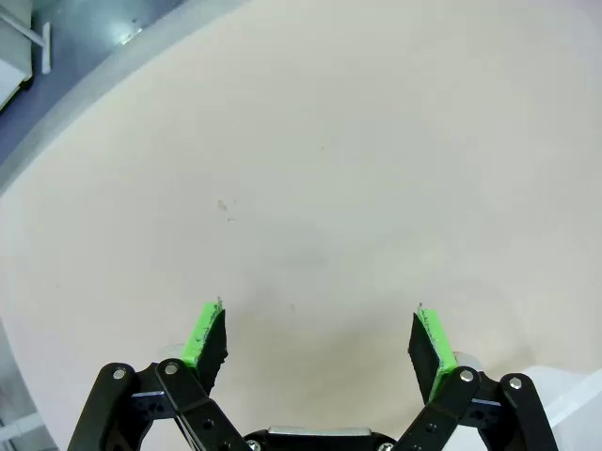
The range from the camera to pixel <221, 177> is 0.258 m.
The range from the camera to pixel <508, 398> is 0.078 m.
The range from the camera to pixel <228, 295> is 0.247 m.
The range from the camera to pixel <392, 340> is 0.227 m.
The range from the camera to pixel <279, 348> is 0.238 m.
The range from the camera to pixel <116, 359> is 0.256 m.
